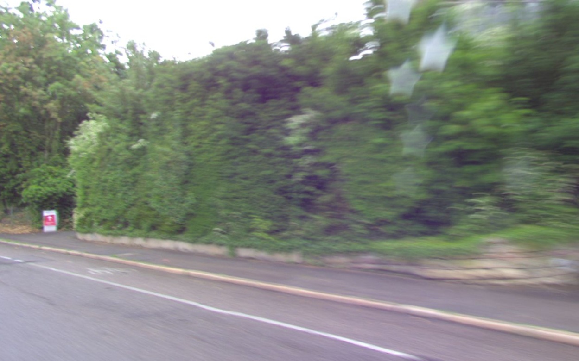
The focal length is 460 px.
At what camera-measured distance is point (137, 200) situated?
1622 cm

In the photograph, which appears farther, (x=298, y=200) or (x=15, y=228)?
(x=15, y=228)

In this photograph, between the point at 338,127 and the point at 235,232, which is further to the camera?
the point at 235,232

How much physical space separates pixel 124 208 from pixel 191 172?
434cm

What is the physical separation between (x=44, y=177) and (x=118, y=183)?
10.8 metres

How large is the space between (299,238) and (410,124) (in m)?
3.62

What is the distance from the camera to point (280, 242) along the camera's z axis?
11122 mm

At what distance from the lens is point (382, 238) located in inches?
363

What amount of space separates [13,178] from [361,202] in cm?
2605

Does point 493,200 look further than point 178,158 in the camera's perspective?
No

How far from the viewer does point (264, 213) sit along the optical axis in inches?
457

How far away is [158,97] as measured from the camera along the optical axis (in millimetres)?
16903

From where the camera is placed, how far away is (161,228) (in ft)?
48.9

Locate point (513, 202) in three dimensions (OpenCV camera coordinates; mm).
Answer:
(4613, 438, 9208)

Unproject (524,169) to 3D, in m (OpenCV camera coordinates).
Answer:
(4.13, -0.19, 7.90)

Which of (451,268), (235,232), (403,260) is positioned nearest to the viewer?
(451,268)

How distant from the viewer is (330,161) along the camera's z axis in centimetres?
1028

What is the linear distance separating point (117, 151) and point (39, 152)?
15.1 m

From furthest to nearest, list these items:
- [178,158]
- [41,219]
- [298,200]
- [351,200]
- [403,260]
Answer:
[41,219] > [178,158] > [298,200] > [351,200] > [403,260]

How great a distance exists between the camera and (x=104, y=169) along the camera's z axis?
1832 centimetres

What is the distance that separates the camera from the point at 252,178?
1205 centimetres

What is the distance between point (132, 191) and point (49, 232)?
36.9 ft

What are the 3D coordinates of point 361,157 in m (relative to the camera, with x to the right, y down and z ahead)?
(1.52, -0.47, 9.57)
